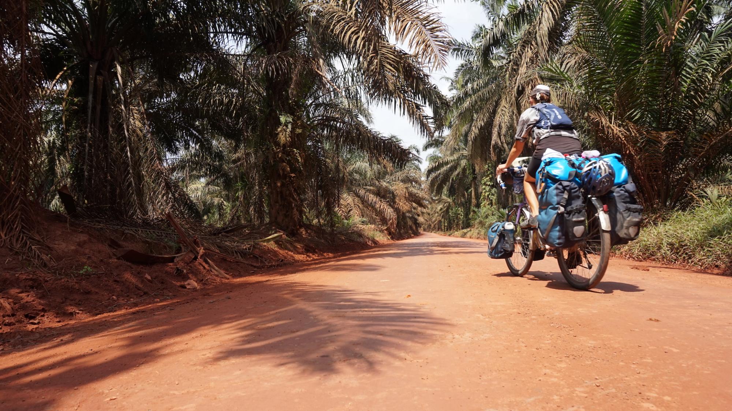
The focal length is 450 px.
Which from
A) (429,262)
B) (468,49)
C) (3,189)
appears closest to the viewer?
(3,189)

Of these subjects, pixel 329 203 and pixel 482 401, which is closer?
pixel 482 401

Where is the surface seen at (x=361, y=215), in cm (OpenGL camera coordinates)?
(-26, -59, -2820)

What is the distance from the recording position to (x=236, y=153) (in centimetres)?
1639

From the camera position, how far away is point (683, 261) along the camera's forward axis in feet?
22.4

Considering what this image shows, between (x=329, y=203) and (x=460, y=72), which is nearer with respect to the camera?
(x=329, y=203)

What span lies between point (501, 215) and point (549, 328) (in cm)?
1766

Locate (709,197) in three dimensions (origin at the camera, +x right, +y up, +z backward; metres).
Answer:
(6.12, 0.14, -8.07)

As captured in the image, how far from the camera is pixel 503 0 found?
1895 cm

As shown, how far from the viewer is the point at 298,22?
11391 mm

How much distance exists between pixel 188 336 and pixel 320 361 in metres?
1.22

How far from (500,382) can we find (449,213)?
188 ft

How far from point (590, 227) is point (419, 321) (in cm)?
214

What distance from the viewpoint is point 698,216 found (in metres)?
7.42

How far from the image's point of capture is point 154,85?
11195mm

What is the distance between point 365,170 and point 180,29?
21.5 m

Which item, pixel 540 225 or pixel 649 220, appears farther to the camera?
pixel 649 220

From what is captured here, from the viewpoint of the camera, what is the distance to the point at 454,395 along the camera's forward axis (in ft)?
6.12

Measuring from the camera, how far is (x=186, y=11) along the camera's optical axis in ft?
29.5

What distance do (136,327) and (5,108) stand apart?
3.39 m

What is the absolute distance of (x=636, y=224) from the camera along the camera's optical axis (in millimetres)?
3709

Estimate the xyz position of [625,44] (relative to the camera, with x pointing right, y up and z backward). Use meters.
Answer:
(4.66, 2.89, -8.13)

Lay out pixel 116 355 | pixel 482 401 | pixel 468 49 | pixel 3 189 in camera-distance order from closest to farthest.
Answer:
1. pixel 482 401
2. pixel 116 355
3. pixel 3 189
4. pixel 468 49
